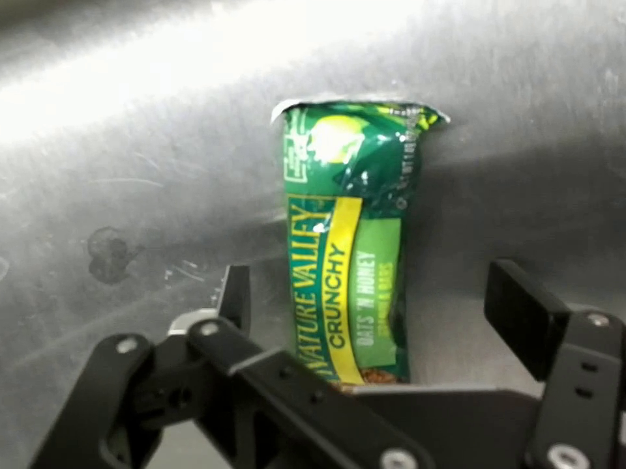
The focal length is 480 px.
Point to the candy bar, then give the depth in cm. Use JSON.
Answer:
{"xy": [347, 241], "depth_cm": 14.5}

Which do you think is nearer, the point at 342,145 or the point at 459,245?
the point at 342,145

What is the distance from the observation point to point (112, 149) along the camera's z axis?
171 millimetres

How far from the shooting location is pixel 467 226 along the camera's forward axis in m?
0.17

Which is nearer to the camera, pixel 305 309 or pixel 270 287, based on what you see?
pixel 305 309

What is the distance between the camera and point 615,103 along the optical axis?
0.491ft

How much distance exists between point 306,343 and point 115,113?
0.11m

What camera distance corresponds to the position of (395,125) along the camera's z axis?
0.14 metres

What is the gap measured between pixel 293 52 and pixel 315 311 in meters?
0.09

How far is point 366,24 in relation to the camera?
0.15 m

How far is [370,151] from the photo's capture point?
13.8 centimetres

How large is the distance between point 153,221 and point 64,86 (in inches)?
2.27

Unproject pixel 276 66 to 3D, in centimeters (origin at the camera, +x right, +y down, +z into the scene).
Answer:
(-1.2, -5.6, 15.7)

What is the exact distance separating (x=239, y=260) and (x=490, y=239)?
0.292 ft

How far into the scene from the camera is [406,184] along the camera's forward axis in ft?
0.47

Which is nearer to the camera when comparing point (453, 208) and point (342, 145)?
point (342, 145)

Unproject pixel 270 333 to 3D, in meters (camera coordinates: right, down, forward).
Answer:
(-0.017, 0.039, 0.188)

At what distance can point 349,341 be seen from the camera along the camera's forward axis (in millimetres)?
155
